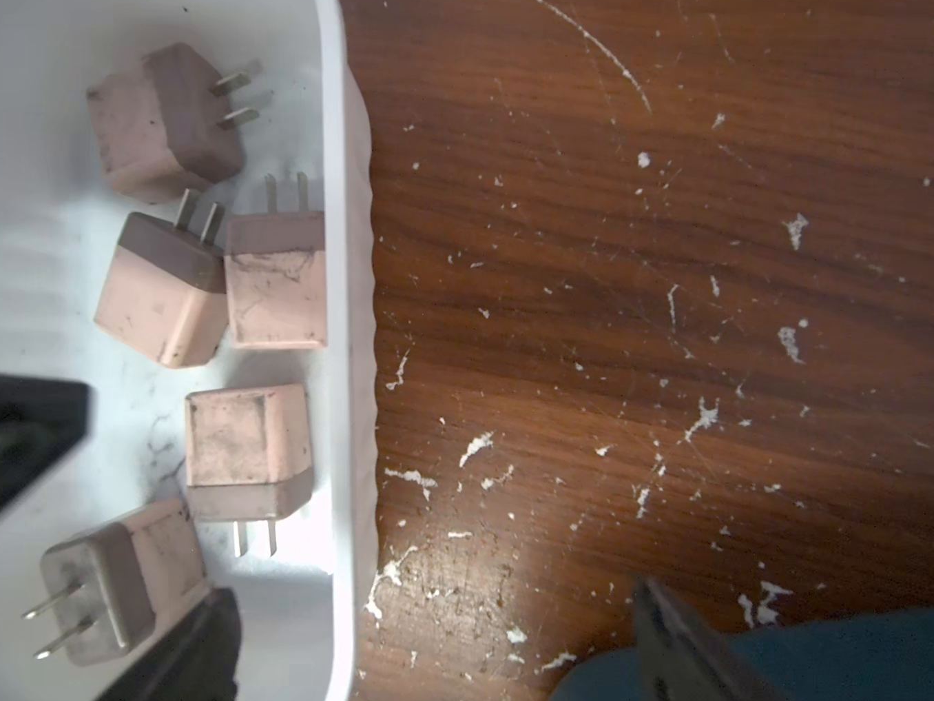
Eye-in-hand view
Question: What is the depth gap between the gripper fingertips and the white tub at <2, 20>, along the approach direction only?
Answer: About 132 mm, forward only.

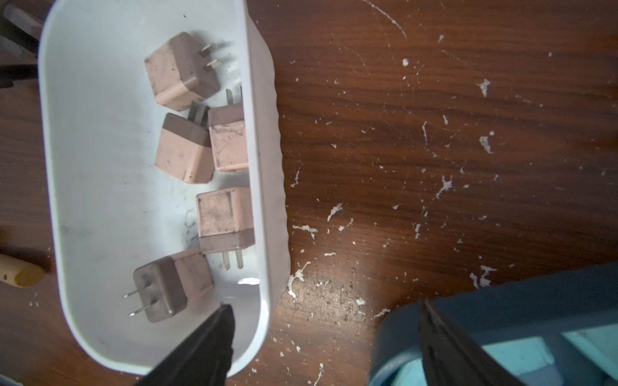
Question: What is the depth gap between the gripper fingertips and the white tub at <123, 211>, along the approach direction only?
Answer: About 101 mm, forward only.

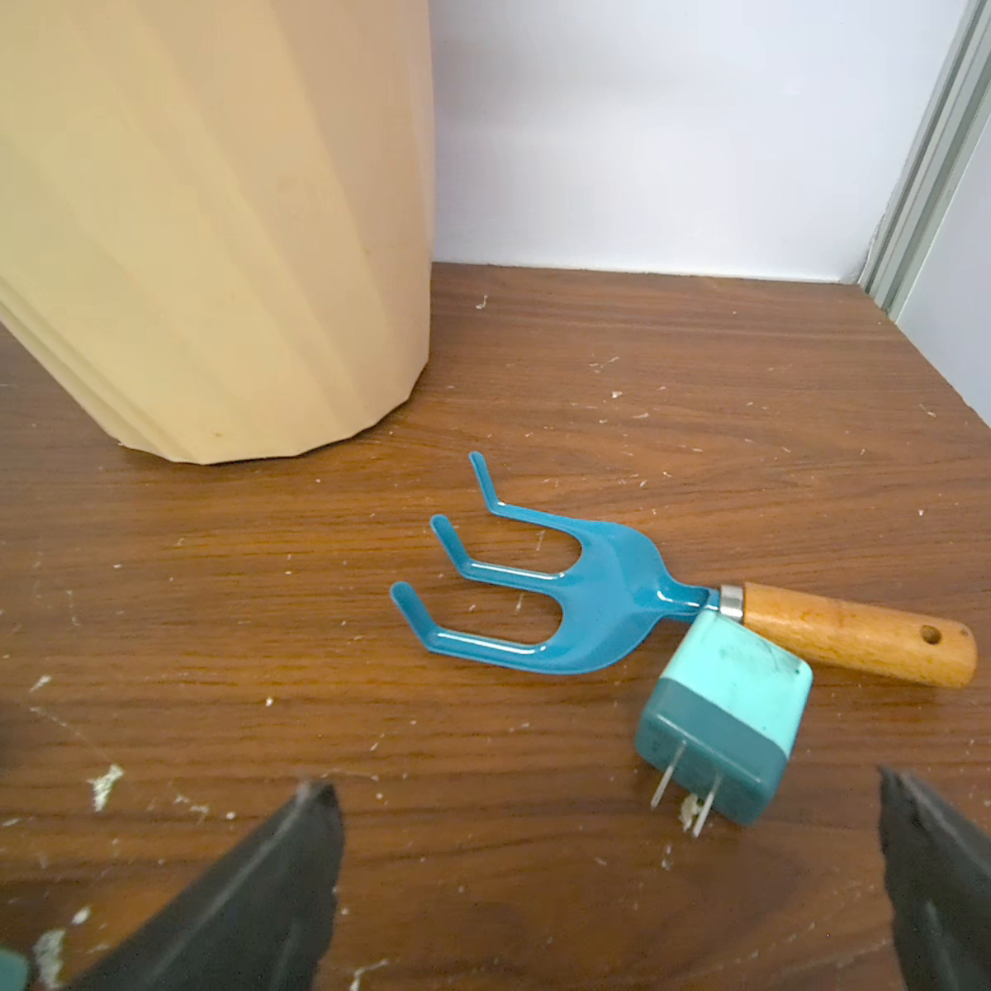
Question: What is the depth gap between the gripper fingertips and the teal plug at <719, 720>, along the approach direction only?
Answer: About 53 mm, forward only.

